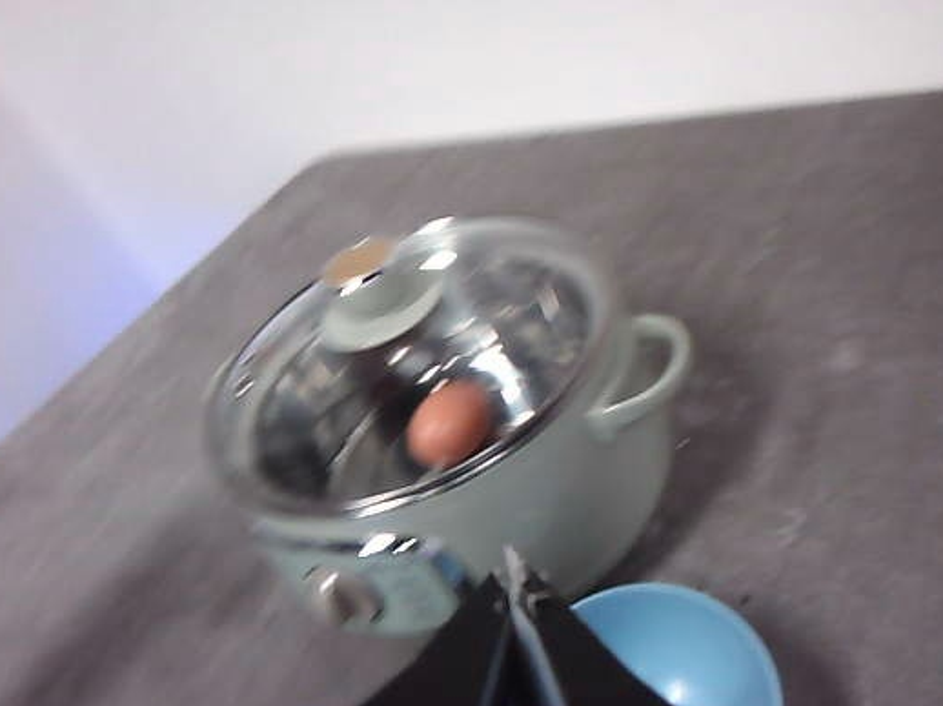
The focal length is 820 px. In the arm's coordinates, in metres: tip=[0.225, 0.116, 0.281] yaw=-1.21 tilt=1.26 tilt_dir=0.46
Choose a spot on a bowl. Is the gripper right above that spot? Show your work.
Bowl: at (692, 663)
Spot straight below the gripper: below the image
Error right in the image ~ 0.015 m
Error up in the image ~ 0.140 m
Image right, in the arm's axes = (cos(yaw), sin(yaw)) = (cos(-1.21), sin(-1.21)) = (0.353, -0.936)
Image up, in the arm's axes = (-sin(yaw), cos(yaw)) = (0.936, 0.353)
Move = error right * image right + error up * image up = 0.015 * (0.353, -0.936) + 0.140 * (0.936, 0.353) = (0.136, 0.035) m
Goal = tip + move = (0.225, 0.116) + (0.136, 0.035) = (0.361, 0.151) m
Length of the move = sqrt(0.136**2 + 0.035**2) = 0.140 m
Lined up (within 0.02 m)? 0.140 >= 0.02, so no
